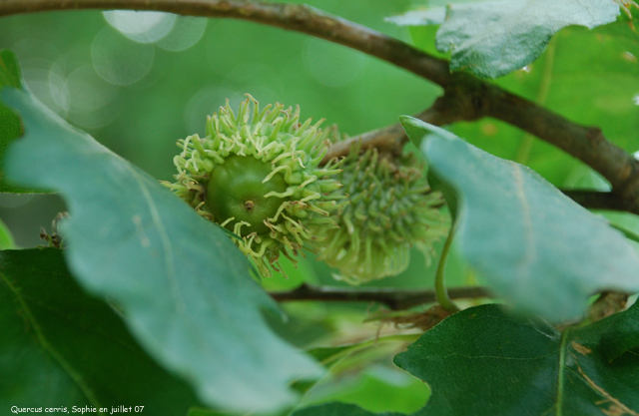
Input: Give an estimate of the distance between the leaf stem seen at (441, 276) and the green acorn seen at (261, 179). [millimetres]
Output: 34
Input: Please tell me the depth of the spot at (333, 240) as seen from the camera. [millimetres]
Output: 147
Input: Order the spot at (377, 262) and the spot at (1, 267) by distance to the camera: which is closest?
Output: spot at (1, 267)
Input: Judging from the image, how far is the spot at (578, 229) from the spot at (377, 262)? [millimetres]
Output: 70
